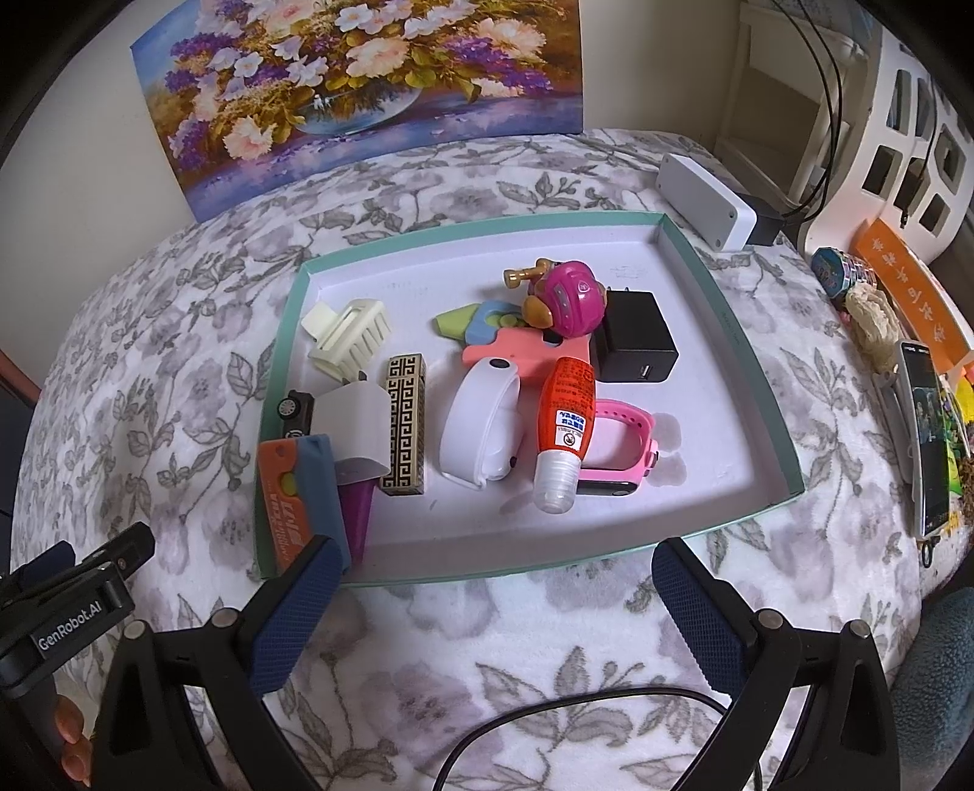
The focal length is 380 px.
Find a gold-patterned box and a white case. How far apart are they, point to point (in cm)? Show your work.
Gold-patterned box: at (406, 423), depth ≈ 19.4 cm
White case: at (481, 420), depth ≈ 16.0 cm
Difference in the image plane ≈ 4.1 cm
Depth difference = 19.4 - 16.0 = 3.4 cm
Total distance = √(difference in the image plane² + depth difference²) = √(4.1² + 3.4²) = 5.3 cm
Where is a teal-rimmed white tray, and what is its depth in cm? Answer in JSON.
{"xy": [761, 390], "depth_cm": 18.0}
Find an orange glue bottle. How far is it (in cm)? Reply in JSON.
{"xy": [564, 420], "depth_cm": 16.2}
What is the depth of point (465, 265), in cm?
26.2
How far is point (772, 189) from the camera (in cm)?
31.5
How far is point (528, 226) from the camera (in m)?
0.25
